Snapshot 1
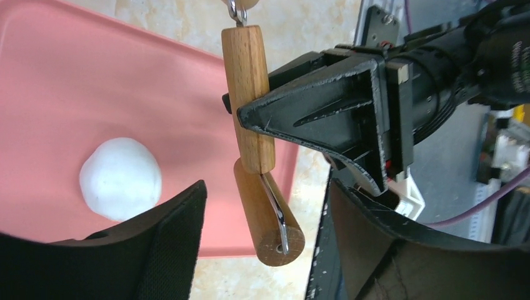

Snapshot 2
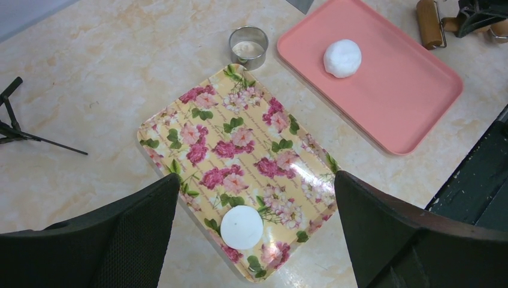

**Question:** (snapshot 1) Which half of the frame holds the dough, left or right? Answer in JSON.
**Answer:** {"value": "left"}

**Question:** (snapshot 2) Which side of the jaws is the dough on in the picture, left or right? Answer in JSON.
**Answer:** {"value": "right"}

